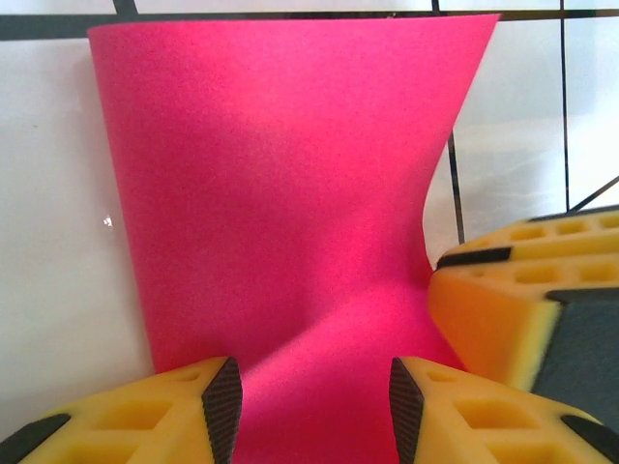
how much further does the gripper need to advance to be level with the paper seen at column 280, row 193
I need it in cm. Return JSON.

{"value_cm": 1.7}

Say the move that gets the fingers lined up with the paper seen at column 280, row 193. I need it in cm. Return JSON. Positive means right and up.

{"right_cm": -0.8, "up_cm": 4.0}

